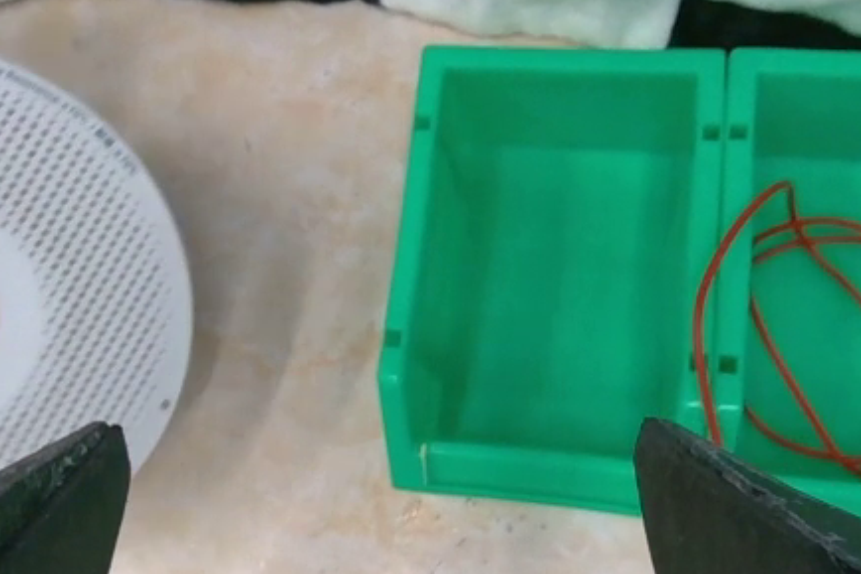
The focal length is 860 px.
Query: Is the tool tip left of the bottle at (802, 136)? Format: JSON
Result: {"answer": null}
